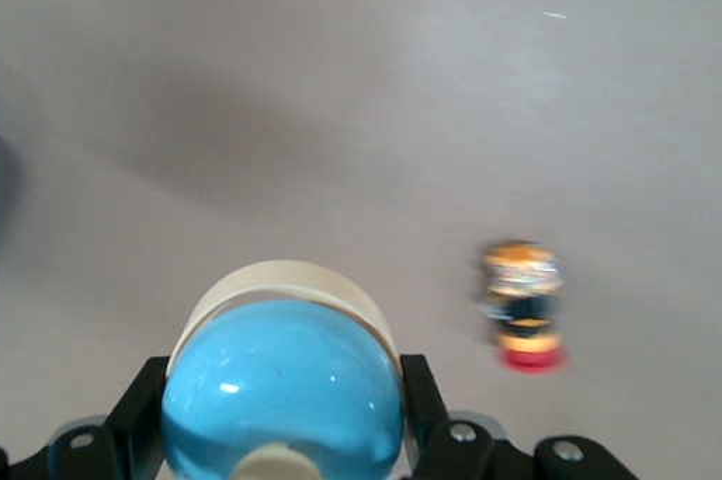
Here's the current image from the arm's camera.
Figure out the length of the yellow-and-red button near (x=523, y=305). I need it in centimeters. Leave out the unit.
8.2
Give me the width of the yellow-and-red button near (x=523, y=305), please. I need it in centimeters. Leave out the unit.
4.7
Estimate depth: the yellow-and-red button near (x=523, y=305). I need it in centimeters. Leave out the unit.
33.7
